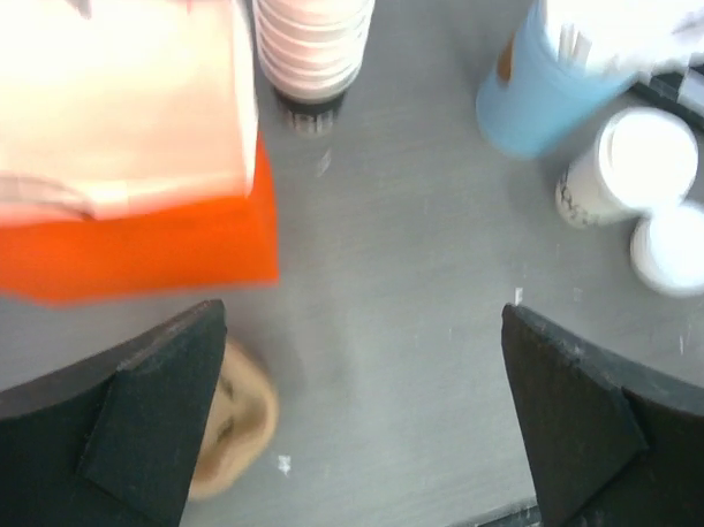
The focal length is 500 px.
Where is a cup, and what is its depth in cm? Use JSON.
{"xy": [630, 176], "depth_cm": 42.1}
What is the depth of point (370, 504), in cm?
45.5
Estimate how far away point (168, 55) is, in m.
0.241
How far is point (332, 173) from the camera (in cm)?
51.3
